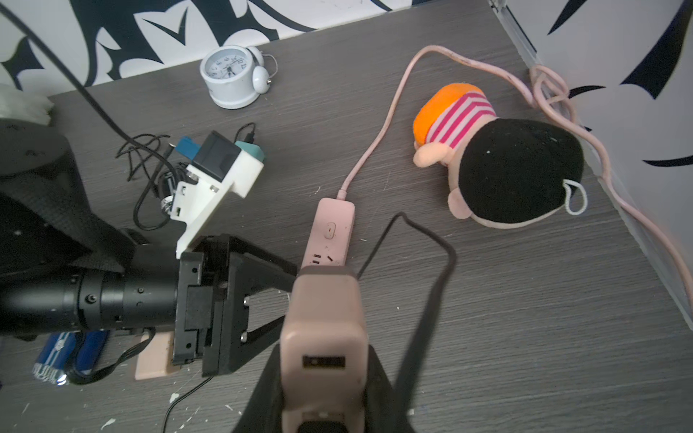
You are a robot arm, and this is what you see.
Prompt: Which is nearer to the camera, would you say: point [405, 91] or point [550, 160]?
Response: point [550, 160]

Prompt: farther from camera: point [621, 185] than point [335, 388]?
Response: yes

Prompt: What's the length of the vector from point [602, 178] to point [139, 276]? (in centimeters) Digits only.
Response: 46.3

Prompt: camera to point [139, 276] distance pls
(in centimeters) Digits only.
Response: 16.1

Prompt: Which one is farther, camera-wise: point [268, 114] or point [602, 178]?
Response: point [268, 114]

